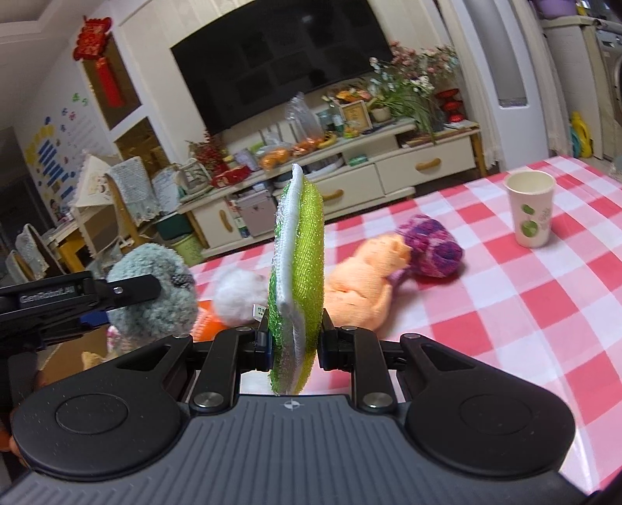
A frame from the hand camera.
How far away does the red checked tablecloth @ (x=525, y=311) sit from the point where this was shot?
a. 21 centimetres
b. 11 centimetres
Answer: a
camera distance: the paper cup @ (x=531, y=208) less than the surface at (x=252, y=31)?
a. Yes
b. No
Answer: a
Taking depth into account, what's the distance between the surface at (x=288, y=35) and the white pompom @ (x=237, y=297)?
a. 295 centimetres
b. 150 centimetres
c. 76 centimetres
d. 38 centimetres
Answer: b
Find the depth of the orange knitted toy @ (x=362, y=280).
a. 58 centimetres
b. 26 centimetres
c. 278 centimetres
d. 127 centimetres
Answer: b
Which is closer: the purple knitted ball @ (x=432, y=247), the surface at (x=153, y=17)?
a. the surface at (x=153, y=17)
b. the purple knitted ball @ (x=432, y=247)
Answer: b
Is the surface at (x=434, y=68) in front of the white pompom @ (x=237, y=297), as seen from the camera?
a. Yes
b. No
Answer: b
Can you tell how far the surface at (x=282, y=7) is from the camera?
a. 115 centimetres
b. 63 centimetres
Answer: a
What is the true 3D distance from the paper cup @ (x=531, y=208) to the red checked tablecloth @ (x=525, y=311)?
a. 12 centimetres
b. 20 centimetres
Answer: a
